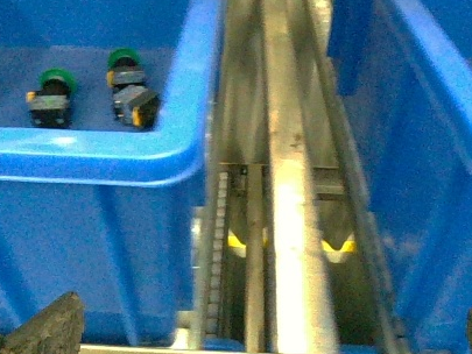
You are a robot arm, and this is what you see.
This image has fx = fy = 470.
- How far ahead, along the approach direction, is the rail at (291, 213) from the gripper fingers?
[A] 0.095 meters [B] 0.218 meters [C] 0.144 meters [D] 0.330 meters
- [B]
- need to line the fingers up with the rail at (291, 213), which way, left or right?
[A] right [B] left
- [A]
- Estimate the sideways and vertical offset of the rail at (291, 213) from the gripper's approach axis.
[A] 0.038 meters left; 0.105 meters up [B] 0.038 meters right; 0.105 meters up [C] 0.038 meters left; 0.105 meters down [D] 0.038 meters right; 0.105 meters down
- [D]
